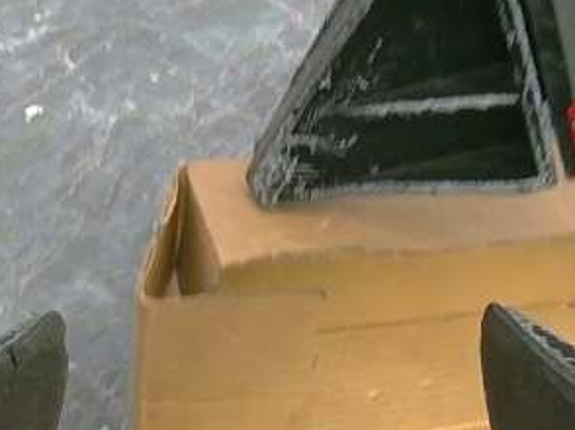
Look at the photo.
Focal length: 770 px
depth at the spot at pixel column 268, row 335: 21 centimeters
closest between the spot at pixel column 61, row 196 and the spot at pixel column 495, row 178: The spot at pixel column 495, row 178
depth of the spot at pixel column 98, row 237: 32 centimeters
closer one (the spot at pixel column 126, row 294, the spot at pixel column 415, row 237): The spot at pixel column 415, row 237
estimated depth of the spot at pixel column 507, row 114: 18 centimeters
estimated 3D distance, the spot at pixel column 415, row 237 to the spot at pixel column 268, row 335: 5 centimeters
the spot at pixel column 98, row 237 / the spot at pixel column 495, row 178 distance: 18 centimeters
